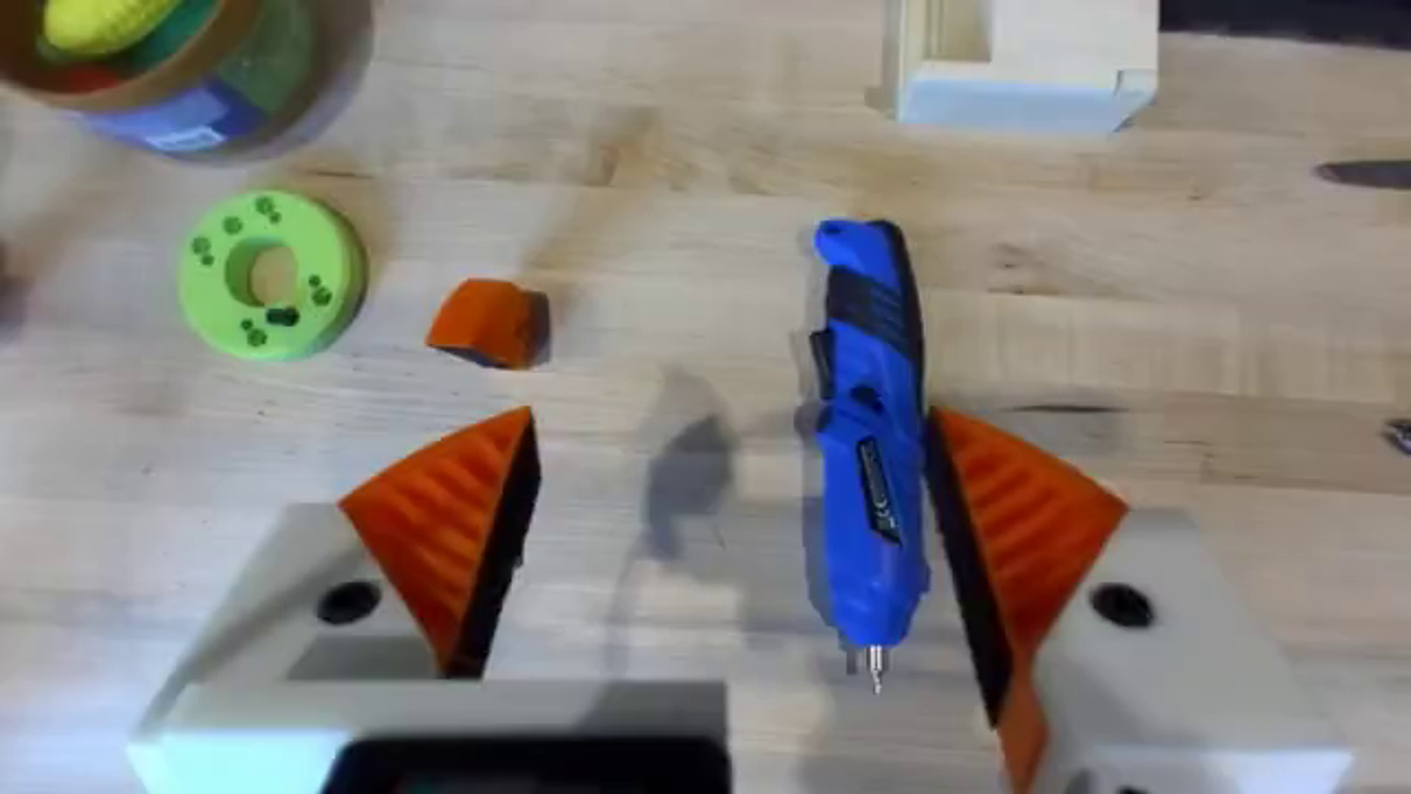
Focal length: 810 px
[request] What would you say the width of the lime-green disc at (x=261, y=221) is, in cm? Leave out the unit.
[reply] 9.0
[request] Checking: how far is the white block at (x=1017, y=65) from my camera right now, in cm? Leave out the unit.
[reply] 37.9
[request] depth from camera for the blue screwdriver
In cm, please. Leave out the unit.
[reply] 38.2
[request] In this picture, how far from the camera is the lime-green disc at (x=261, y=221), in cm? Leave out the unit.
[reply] 41.3
